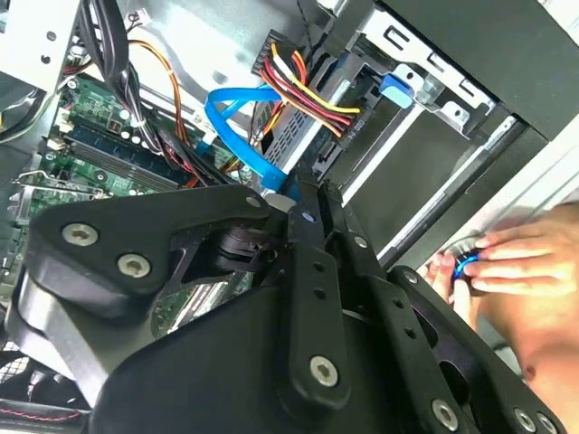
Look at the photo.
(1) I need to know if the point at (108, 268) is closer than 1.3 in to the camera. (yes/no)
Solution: No.
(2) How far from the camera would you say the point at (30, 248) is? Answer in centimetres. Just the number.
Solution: 6.4
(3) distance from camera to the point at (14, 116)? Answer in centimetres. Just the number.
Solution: 29.3
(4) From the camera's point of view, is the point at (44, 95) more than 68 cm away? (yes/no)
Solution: No.
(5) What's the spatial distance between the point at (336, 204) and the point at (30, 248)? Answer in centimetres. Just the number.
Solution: 10.7
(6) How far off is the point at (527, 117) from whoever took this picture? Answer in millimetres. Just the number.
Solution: 175
